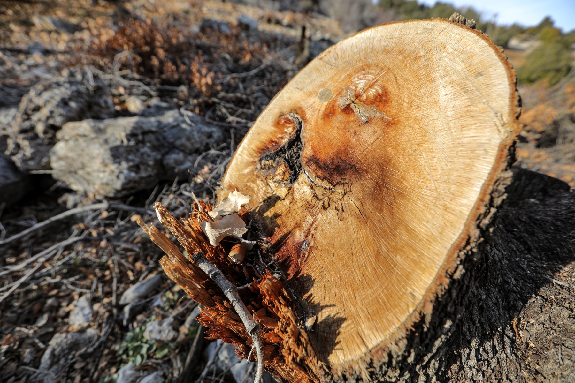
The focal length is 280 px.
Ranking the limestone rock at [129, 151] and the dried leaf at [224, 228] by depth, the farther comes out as the limestone rock.
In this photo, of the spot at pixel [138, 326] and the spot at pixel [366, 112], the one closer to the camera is the spot at pixel [366, 112].
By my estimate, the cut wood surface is 291 mm from the camera.
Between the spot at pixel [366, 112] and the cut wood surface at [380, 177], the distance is 78 mm.
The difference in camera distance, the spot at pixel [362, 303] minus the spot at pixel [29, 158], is -397 mm.
